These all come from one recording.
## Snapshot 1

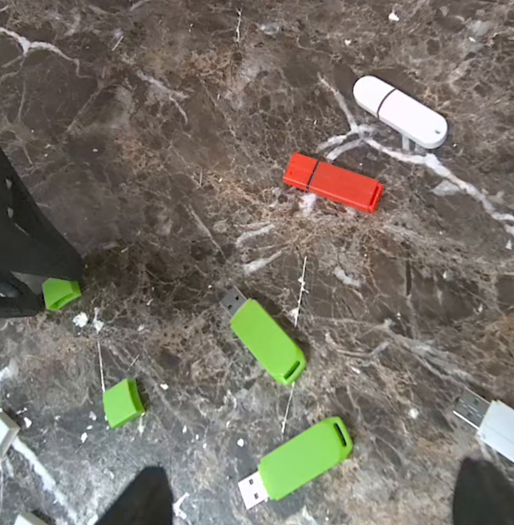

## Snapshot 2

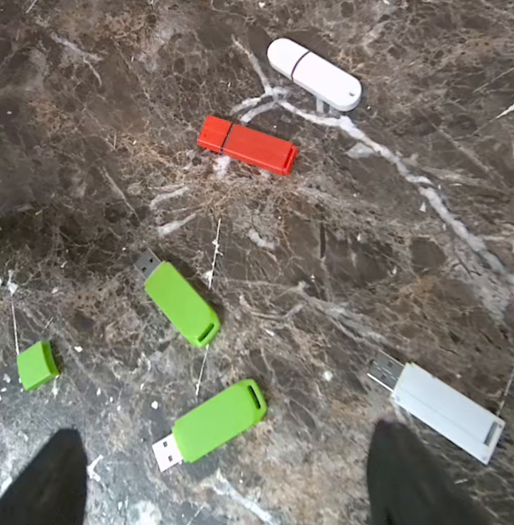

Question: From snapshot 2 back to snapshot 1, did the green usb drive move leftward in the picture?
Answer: No

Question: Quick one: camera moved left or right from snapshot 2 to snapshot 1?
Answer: Left

